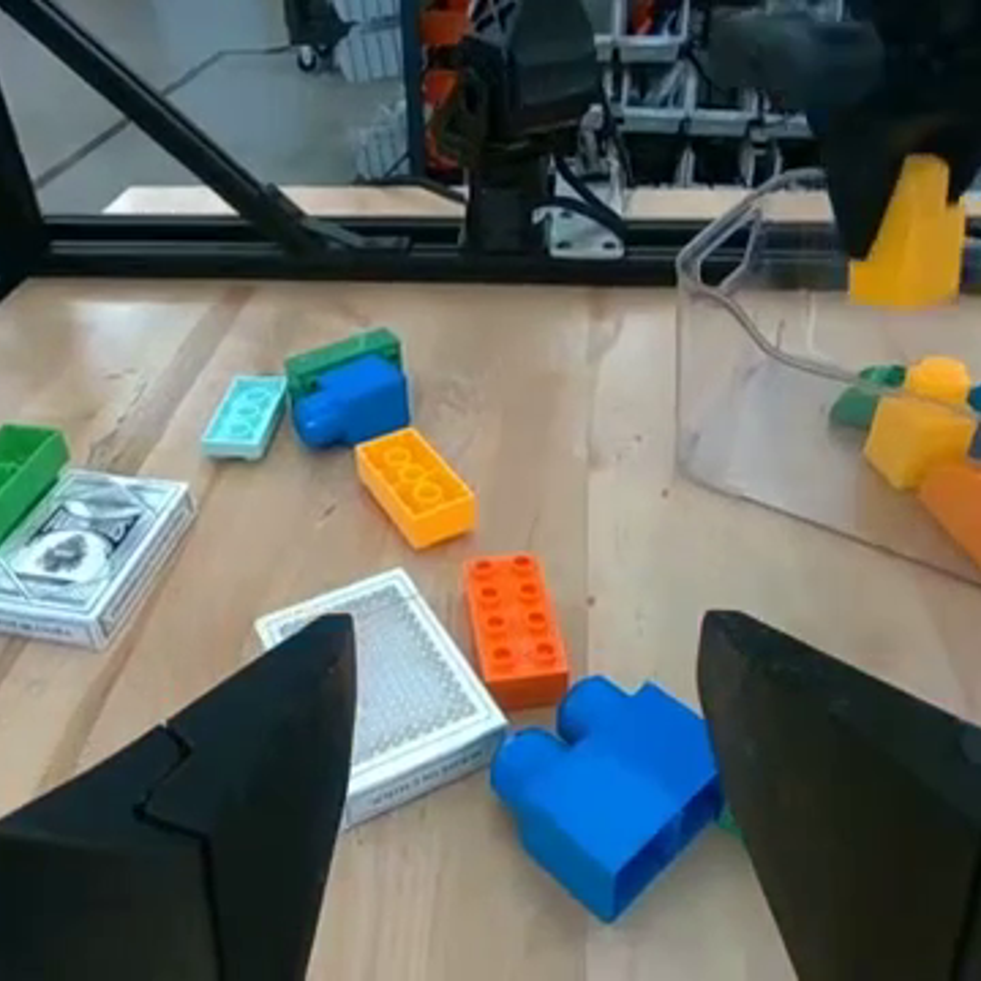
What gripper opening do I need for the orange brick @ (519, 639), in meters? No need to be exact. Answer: about 0.03m
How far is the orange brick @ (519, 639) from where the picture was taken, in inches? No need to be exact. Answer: about 13in
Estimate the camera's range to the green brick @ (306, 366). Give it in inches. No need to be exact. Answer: about 19in
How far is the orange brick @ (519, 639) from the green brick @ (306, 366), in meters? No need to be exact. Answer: about 0.22m
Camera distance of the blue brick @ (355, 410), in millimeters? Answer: about 459mm
